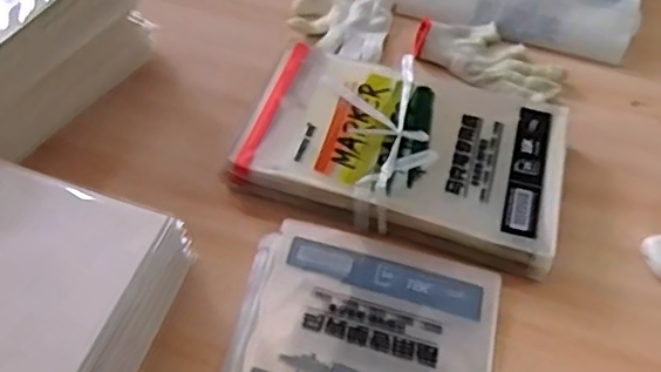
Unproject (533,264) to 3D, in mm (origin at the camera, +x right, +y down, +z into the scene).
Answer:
(191, 76, 660)

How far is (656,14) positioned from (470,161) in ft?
1.570

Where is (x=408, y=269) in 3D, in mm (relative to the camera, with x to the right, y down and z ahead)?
(73, 81, 650)

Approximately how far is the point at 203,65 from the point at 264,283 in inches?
22.30

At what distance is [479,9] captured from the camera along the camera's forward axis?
912 millimetres

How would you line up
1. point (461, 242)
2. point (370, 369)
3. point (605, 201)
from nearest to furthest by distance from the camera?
point (370, 369) → point (461, 242) → point (605, 201)

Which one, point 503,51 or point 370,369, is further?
point 503,51

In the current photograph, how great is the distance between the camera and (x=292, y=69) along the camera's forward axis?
0.786 meters

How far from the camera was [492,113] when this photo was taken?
78.1cm

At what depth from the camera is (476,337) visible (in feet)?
2.007

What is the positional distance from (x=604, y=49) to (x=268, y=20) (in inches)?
24.28

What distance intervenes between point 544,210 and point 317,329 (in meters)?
0.255

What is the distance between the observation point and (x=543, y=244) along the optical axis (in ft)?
2.158

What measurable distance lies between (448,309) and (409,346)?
55 mm

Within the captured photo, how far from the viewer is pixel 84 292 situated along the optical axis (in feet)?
1.609

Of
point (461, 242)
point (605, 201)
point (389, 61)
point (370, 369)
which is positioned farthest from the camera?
point (389, 61)

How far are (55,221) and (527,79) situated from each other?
1.963 feet

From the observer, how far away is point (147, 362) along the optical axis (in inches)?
22.35

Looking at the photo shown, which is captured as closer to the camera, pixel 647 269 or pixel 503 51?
pixel 647 269

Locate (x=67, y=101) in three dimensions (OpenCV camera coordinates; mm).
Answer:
(-297, -95, 716)

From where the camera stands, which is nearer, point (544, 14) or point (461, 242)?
point (461, 242)

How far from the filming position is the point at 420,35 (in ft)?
2.924

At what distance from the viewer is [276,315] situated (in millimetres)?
598
